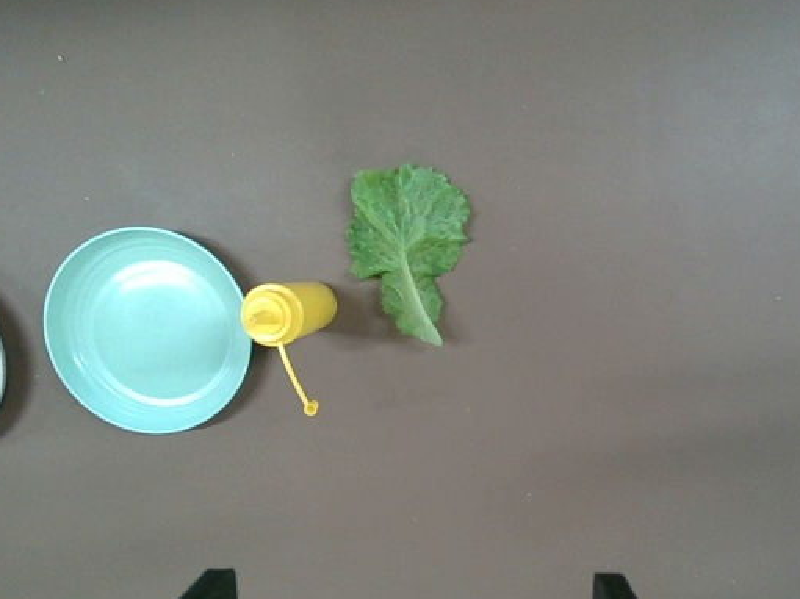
**How far must I push the gripper forward so the fingertips line up with the leaf? Roughly is fine.**
0.42 m.

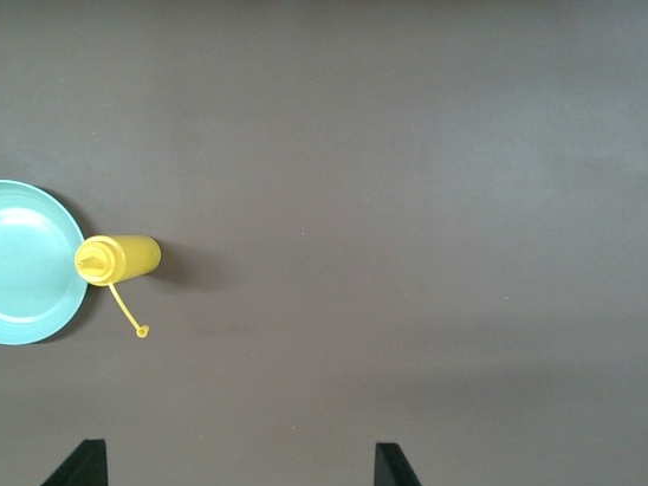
**How far must I push the gripper forward so the fingertips line up with the yellow squeeze bottle? Roughly is fine.**
0.26 m.

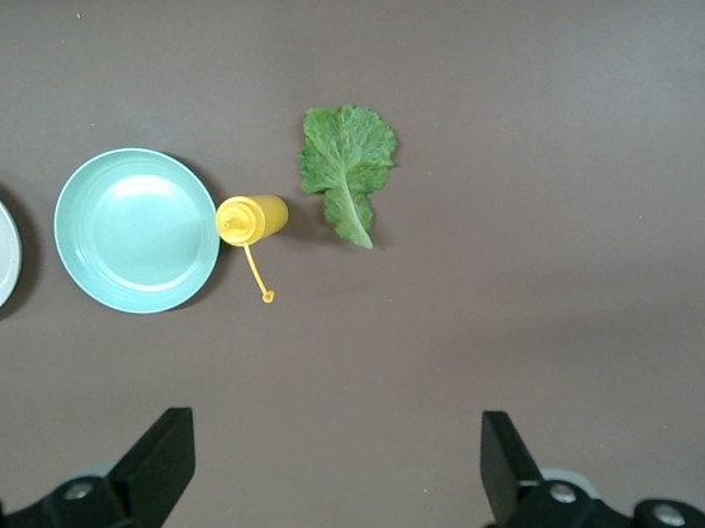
**How far must I push the gripper forward so the fingertips line up with the leaf? Roughly is fine.**
0.43 m.

